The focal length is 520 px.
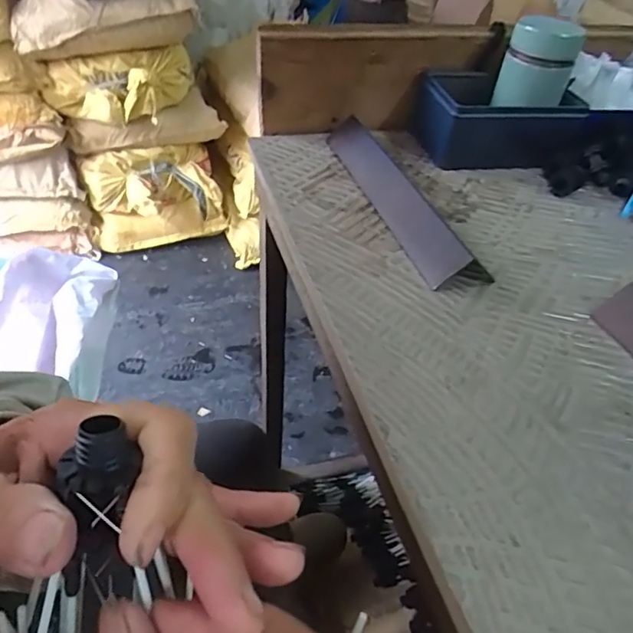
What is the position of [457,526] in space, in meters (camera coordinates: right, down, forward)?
(0.065, 0.097, 0.241)

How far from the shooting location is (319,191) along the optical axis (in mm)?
459

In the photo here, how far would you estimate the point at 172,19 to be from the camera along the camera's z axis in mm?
1412

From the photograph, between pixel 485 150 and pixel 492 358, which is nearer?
pixel 492 358

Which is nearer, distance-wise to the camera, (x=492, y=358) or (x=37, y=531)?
(x=37, y=531)

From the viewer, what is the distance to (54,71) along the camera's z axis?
1412 millimetres

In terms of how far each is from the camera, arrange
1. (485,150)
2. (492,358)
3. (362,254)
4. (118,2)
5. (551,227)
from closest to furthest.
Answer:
(492,358) → (362,254) → (551,227) → (485,150) → (118,2)

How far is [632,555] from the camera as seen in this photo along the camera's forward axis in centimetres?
24.0

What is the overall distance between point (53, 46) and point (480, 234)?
53.46 inches

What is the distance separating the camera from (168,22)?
141.2cm

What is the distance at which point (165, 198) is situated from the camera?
1694 mm

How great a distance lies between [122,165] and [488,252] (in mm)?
1408

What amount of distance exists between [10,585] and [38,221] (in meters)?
1.611

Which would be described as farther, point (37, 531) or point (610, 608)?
point (610, 608)

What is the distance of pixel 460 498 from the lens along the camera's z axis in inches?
9.87

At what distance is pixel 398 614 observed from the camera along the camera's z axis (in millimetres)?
829

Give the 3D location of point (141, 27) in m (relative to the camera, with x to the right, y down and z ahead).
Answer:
(-0.466, -0.771, 1.385)

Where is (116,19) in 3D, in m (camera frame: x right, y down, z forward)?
(-0.522, -0.776, 1.358)

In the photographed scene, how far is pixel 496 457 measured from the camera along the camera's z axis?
10.64 inches

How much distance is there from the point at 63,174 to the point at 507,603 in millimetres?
1644

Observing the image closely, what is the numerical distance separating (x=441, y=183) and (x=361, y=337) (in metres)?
0.231

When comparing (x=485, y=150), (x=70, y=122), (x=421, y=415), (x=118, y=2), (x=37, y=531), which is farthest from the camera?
(x=70, y=122)

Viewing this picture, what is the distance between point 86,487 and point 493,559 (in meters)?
0.178
